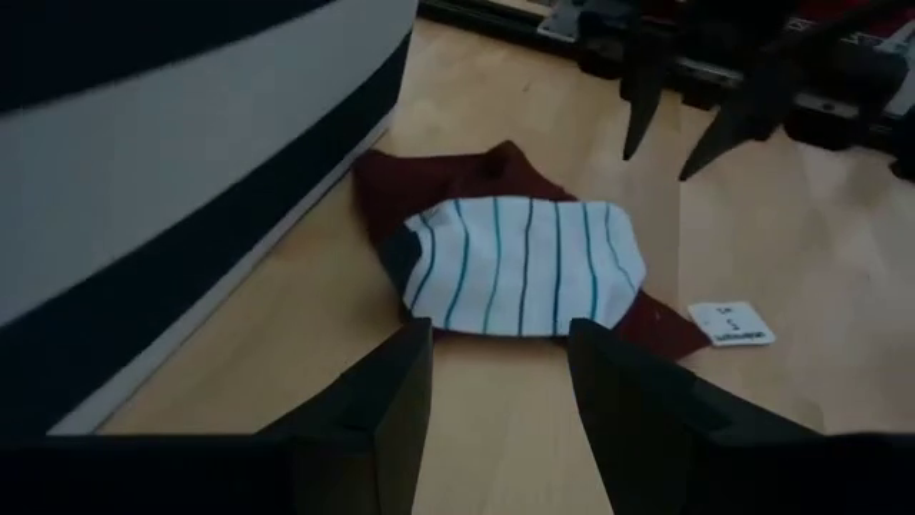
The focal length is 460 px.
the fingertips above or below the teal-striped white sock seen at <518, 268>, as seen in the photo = below
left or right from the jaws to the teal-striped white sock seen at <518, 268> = right
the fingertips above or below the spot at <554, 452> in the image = above
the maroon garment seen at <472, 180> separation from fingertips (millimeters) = 227
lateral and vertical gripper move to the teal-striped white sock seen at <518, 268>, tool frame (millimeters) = right 20 and down 33
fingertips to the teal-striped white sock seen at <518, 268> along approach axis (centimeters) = 14
